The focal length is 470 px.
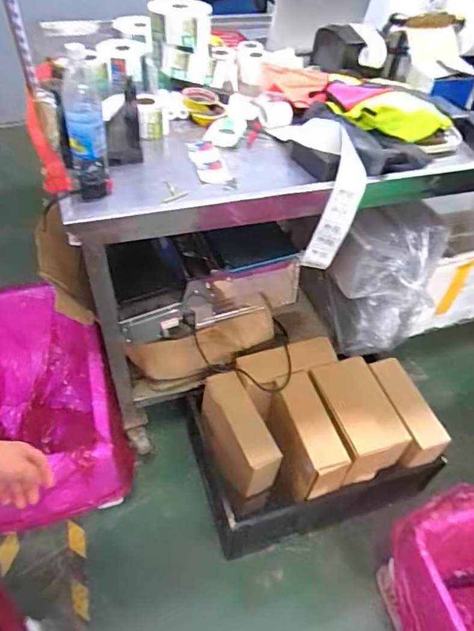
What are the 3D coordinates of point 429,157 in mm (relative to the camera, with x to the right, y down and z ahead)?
(431, -354, 1060)

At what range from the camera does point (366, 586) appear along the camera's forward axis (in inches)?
47.08

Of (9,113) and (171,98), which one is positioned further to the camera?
(9,113)

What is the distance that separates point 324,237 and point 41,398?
0.978 metres

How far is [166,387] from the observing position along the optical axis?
4.165 feet

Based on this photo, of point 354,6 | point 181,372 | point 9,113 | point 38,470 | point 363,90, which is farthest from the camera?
point 9,113

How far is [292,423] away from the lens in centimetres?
111.3

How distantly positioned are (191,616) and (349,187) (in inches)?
44.80

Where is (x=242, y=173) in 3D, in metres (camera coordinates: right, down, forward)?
(0.012, -0.300, 0.996)

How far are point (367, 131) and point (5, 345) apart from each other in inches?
46.03

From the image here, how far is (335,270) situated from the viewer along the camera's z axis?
114.1 centimetres

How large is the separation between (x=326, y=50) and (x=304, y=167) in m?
0.511

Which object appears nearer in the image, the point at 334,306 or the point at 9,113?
the point at 334,306

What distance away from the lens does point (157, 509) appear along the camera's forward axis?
4.168ft

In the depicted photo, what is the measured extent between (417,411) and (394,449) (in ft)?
0.409

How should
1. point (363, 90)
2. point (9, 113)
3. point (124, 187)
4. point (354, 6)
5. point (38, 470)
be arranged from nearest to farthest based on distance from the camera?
1. point (38, 470)
2. point (124, 187)
3. point (363, 90)
4. point (354, 6)
5. point (9, 113)

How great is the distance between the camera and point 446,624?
36.30 inches

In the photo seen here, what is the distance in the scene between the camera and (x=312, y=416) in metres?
1.118

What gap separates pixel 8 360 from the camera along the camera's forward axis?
143.8 centimetres

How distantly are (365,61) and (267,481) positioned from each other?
1.143 metres

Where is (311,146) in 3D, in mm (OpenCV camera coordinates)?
(158, -359, 1002)

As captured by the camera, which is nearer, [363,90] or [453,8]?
[363,90]

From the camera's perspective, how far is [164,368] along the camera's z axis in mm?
1240
